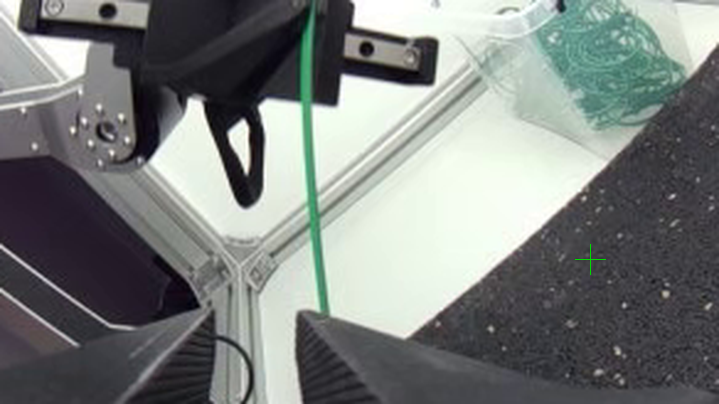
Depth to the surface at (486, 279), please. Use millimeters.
Roughly 476 mm
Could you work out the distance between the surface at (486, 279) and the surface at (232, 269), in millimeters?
Roughly 425 mm
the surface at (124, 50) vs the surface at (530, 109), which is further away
The surface at (530, 109)
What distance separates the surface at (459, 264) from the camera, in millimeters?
Roughly 540 mm
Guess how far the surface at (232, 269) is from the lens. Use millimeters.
Roughly 785 mm
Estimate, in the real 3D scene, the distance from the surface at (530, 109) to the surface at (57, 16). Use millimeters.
Roughly 525 mm
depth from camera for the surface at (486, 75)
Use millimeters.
Roughly 640 mm
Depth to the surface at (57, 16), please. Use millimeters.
Roughly 167 mm
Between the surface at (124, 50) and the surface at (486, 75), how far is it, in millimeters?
Roughly 523 mm
